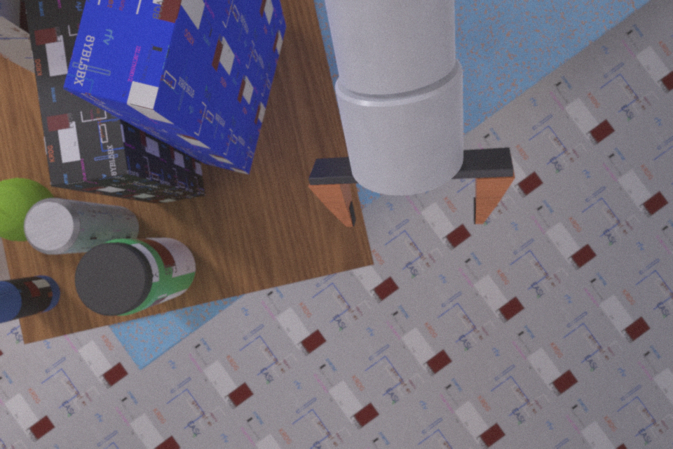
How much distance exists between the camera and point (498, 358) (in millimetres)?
1431

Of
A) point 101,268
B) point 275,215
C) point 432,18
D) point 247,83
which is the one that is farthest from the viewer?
point 275,215

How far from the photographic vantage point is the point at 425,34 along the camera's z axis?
208mm

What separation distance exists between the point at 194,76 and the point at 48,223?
8.84 inches

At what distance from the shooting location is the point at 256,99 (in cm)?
50.3

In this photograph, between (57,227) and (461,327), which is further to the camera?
(461,327)

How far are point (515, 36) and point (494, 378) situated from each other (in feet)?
3.821

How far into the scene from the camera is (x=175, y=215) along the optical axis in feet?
1.817

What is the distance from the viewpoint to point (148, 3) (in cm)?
26.8

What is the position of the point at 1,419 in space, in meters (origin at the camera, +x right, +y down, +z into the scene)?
(-1.064, 0.621, 1.431)

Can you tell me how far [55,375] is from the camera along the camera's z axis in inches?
56.44

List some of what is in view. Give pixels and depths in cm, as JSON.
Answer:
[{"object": "can", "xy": [76, 225], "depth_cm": 42.2}]

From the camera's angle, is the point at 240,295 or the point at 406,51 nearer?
the point at 406,51

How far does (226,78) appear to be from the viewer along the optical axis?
1.256 feet

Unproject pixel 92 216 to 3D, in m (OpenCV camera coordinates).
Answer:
(-0.243, -0.008, 0.448)

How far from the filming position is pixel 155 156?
412 millimetres

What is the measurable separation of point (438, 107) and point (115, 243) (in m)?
0.327

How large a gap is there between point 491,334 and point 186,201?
117.3 cm
